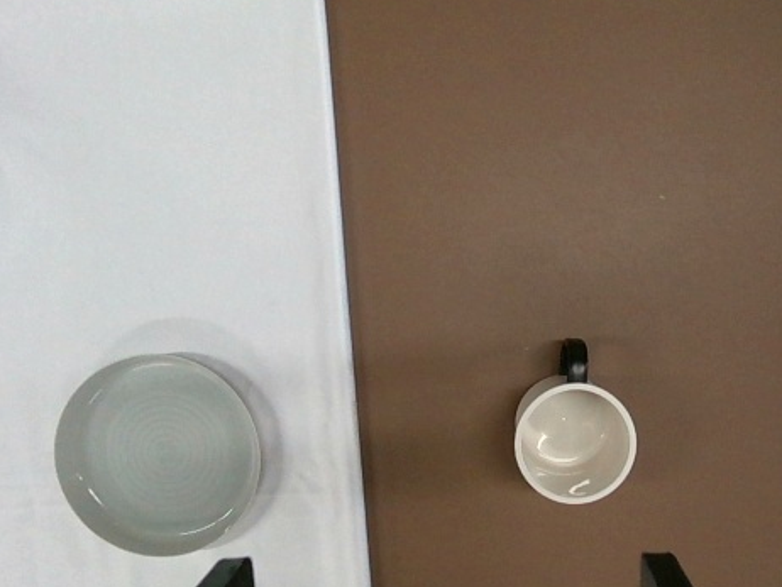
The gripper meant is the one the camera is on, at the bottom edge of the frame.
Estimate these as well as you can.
[request] How far ahead, along the approach direction, is the white mug from the gripper fingers? Use metres.
[reply] 0.413
[request] How far ahead, along the approach direction, is the dark handle from the gripper fingers? Use metres.
[reply] 0.380
[request] Is the closest approach of the TCP's axis to the dark handle within 0.05 metres?
[reply] No.
[request] What lateral offset do the fingertips have to make up to be aligned with the white mug? Use metres. Positive means left.
[reply] -0.090
